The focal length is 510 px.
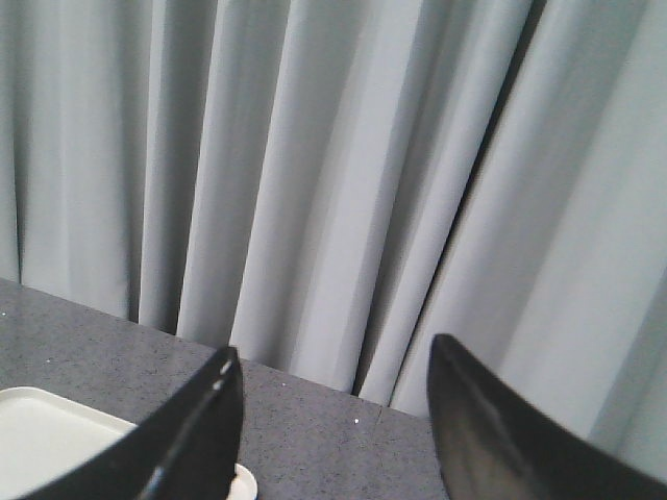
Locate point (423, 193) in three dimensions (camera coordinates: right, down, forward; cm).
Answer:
(11.5, -5.5, 63.1)

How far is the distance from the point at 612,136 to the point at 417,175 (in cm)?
21.8

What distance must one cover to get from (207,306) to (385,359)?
27.3 cm

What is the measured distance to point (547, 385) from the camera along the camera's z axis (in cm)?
65.0

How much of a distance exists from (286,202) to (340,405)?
0.898ft

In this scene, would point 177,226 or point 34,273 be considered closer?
point 177,226

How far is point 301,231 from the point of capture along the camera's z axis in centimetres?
69.3

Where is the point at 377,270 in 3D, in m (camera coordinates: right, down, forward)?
(0.062, 0.042, 0.665)

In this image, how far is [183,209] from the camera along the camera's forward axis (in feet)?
2.436

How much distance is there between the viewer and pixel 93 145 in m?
0.697

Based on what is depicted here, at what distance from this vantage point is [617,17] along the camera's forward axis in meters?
0.547

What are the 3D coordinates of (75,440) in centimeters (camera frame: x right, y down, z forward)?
(-25.4, 20.2, 51.7)

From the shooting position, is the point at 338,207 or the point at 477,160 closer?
the point at 477,160

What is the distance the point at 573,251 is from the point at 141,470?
0.635 meters

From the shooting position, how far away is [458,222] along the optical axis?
62.5cm

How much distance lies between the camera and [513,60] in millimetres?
586

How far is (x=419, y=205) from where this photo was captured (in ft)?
2.089

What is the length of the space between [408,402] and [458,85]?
0.406 m

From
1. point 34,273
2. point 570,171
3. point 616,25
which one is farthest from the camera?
point 34,273

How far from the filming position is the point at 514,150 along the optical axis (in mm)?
573

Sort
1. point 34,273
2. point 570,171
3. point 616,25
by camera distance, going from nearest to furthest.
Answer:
point 616,25, point 570,171, point 34,273

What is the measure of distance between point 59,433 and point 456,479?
0.541 metres

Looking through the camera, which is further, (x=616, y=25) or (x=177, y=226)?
(x=177, y=226)
